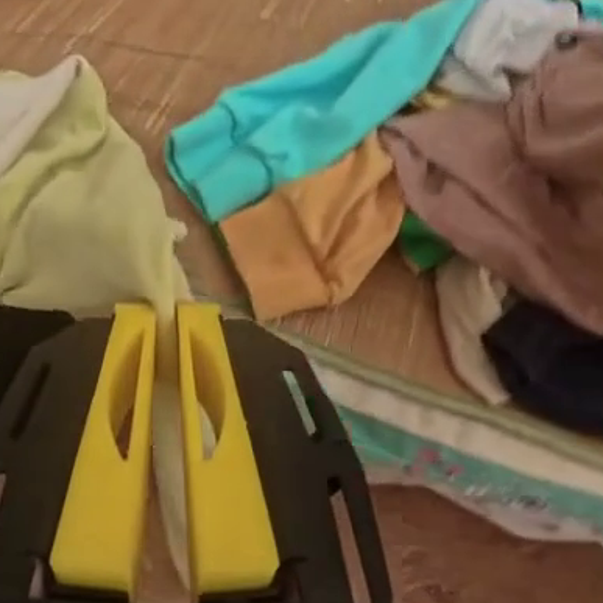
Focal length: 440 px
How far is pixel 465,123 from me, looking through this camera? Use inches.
16.1 inches

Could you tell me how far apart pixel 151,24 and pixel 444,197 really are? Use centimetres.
46.4 centimetres

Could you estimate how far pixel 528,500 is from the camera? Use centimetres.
43.4 centimetres

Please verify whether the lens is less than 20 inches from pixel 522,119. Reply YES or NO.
YES

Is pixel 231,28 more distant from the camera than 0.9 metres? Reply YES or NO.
NO

